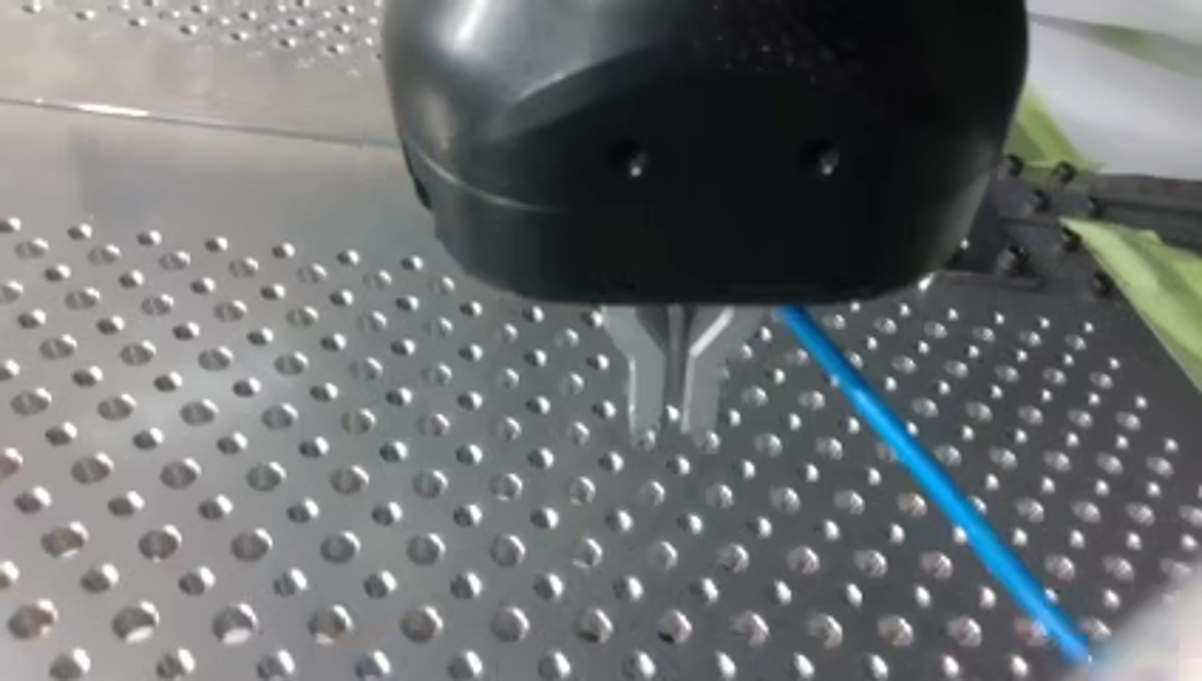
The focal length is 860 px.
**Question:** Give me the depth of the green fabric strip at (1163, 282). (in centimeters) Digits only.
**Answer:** 36.7

